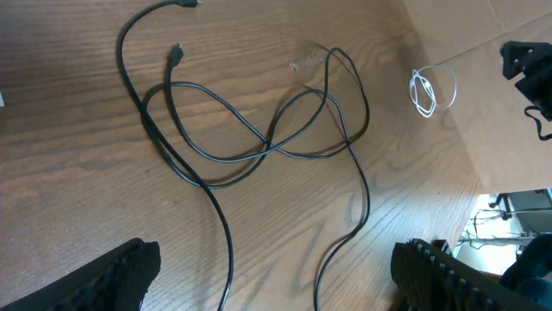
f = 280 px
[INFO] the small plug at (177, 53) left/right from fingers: Left 12 centimetres
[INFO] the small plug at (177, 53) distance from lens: 32 centimetres
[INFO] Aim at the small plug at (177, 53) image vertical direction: Up
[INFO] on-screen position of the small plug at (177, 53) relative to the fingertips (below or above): Above
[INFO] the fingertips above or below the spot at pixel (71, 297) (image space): Above
